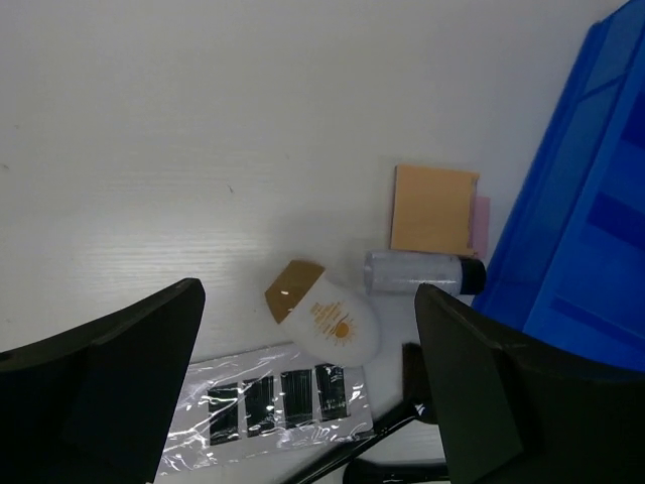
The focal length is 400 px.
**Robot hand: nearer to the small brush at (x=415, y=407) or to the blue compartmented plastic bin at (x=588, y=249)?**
the small brush

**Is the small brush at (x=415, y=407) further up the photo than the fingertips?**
no

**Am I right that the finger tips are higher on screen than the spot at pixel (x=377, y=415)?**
yes

